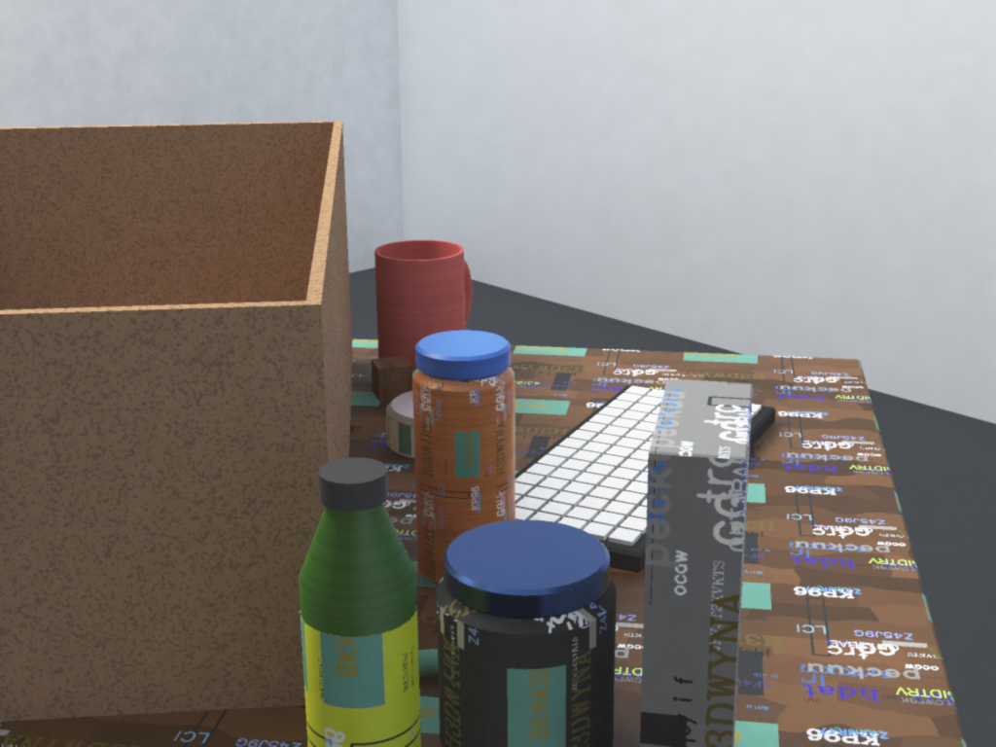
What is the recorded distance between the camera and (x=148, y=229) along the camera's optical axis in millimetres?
1256

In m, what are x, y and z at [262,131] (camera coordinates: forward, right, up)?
(1.237, -0.207, 0.212)

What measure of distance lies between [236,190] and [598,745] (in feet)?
2.37

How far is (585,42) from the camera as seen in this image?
446.4cm

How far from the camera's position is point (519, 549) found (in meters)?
0.68

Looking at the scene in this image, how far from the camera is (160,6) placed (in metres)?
4.47

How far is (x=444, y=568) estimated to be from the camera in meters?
0.67

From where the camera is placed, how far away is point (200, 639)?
0.73 meters

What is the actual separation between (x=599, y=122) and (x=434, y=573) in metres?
3.76

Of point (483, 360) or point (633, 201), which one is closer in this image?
point (483, 360)

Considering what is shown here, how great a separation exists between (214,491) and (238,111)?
4.22 m

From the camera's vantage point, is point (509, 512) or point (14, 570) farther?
point (509, 512)

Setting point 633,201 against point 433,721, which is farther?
point 633,201

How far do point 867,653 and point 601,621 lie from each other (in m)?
0.22

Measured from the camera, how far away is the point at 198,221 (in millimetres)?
1257

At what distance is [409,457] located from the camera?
106.9 centimetres

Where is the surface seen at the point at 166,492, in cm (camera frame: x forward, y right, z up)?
(70.4, -16.5, -5.9)
